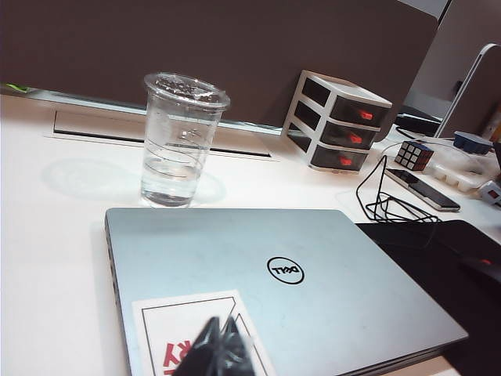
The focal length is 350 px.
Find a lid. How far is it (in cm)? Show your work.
Pixel: (183, 89)
Edge pixels: (144, 80), (229, 100)
Apparent size = sqrt((229 - 144)^2 + (100 - 80)^2) = 87 px
True size ≈ 9.1 cm
Distance from the camera = focal length * true size / apparent size = 350 * 9.1 / 87 = 36.6 cm
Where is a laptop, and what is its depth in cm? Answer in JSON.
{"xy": [345, 315], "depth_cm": 32.9}
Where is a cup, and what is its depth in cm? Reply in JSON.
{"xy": [186, 106], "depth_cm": 36.2}
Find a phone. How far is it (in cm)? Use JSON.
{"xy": [441, 203], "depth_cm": 72.3}
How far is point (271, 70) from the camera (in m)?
0.732
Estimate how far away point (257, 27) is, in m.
0.675
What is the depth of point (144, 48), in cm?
62.5
